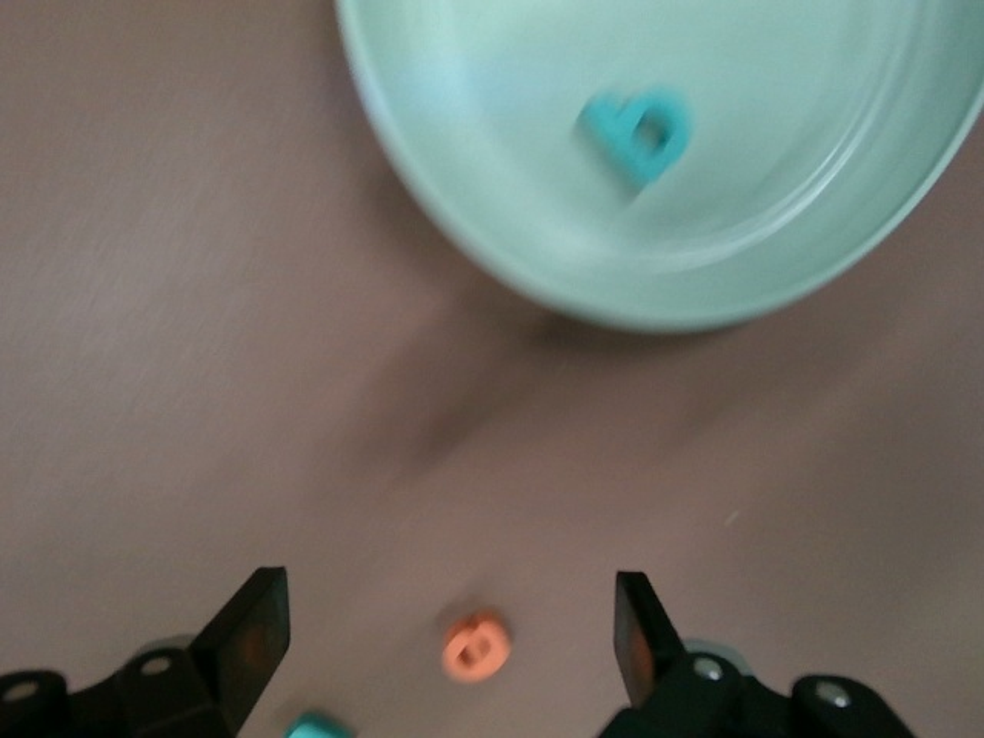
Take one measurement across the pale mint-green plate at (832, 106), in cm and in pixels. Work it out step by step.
Real size ≈ 17.0 cm
Edges: (395, 165), (944, 165)
Apparent size = 944 − 395 = 549 px
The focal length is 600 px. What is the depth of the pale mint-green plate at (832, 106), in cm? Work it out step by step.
Distance from the camera = focal length × real size ÷ apparent size = 600 × 17.0 ÷ 549 = 18.6 cm
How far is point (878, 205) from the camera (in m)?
0.196
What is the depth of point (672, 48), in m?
0.185
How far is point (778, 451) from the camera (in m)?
0.238
